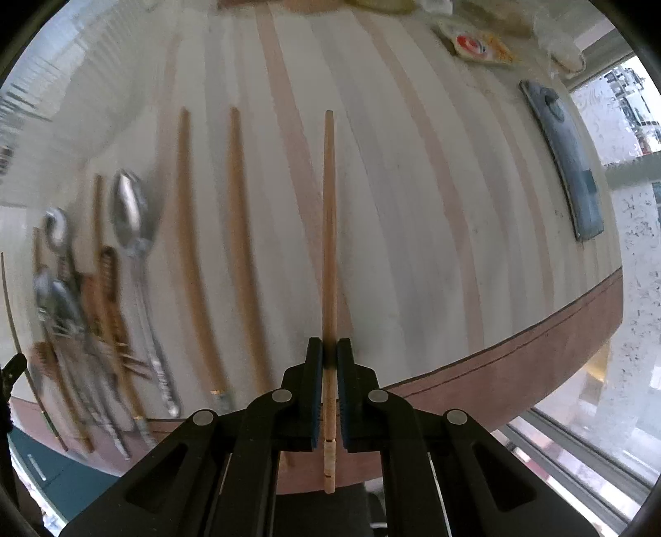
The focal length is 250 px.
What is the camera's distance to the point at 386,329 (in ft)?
0.44

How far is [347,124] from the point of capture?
0.12m

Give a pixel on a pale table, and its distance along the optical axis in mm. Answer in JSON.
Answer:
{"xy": [413, 206], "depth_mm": 130}

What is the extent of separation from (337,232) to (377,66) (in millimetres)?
123

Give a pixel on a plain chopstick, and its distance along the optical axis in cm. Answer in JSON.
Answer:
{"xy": [328, 248], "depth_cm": 12.5}

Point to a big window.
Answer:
[631,231]

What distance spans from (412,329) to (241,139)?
5.65 inches

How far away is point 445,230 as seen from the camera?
0.433 feet

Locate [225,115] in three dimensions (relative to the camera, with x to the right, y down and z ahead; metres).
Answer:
(-0.063, -0.100, 0.120)

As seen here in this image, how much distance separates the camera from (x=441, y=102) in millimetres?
127

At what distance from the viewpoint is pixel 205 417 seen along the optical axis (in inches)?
2.51

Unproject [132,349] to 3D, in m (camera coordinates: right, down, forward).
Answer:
(-0.129, 0.044, 0.124)

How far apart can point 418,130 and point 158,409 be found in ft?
0.81

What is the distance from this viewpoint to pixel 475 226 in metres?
0.13

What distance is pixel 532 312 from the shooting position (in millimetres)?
141

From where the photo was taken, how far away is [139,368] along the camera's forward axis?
0.12 metres

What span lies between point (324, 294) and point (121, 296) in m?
0.13
